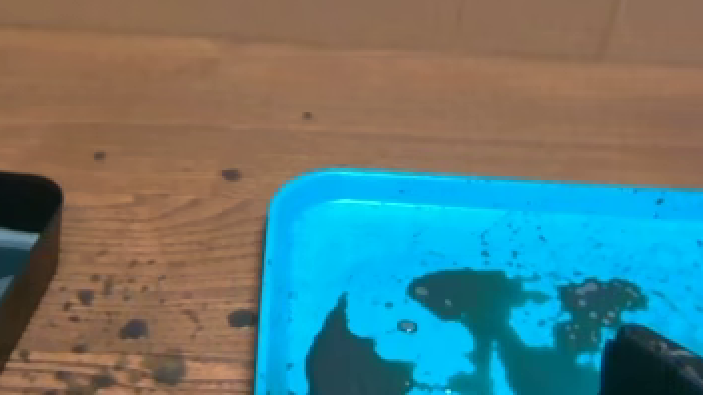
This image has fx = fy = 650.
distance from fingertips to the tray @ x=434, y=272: 270mm.
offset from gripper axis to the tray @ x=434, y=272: Right 79mm, down 152mm.
